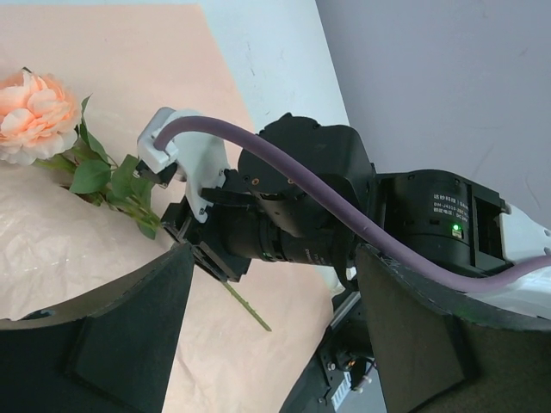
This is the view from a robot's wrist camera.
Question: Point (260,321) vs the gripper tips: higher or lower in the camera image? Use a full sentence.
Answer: Point (260,321) is lower in the camera image.

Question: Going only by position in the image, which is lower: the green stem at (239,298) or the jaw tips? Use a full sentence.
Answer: The green stem at (239,298) is lower in the image.

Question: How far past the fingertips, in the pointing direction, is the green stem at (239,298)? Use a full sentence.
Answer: Measured along the approach axis, the fingertips are short of the green stem at (239,298) by 11 cm.

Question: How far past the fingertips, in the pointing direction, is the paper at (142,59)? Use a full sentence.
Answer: Measured along the approach axis, the fingertips are short of the paper at (142,59) by 30 cm.

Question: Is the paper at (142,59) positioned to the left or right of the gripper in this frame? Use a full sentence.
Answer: To grasp the paper at (142,59), the jaws have to slide left.

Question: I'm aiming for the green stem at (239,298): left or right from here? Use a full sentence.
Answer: Relative to my fingers, the green stem at (239,298) is on my left.

